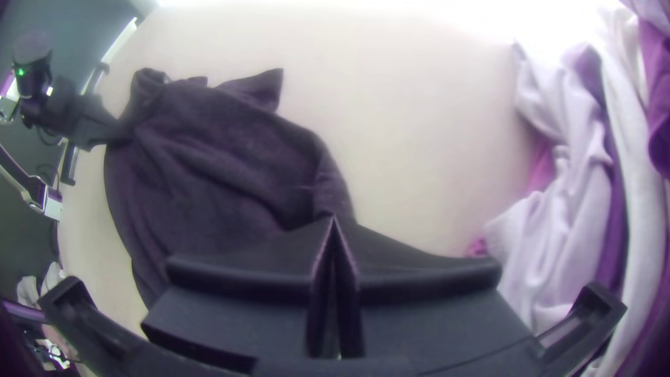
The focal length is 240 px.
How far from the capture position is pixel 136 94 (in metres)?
0.210

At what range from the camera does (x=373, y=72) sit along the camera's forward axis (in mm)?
192

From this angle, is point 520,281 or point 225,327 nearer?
point 225,327

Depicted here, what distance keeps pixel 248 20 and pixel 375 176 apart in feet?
0.913

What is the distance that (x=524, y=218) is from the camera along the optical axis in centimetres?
9.1

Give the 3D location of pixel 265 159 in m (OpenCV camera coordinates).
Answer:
(-0.051, 0.000, 0.170)

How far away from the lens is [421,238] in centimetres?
13.8

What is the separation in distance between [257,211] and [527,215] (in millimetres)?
165

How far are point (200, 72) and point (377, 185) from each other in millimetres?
255

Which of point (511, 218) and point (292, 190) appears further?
point (292, 190)

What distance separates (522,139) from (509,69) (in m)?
0.073

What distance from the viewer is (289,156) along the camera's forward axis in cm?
17.1

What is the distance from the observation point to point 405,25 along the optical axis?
208mm

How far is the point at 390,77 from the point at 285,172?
11.4cm

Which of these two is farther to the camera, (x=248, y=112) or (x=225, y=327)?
(x=248, y=112)

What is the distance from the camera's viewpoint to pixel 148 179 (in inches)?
6.92

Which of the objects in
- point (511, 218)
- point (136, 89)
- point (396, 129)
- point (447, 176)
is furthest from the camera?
point (136, 89)

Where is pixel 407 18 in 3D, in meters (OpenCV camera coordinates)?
(0.075, -0.148, 0.212)

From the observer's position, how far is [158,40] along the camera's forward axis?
0.362 m

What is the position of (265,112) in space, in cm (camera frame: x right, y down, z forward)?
(-5.5, -3.8, 18.1)

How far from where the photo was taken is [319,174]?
0.532 ft

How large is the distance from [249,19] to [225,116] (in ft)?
0.608

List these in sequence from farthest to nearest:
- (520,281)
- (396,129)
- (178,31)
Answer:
(178,31) → (396,129) → (520,281)
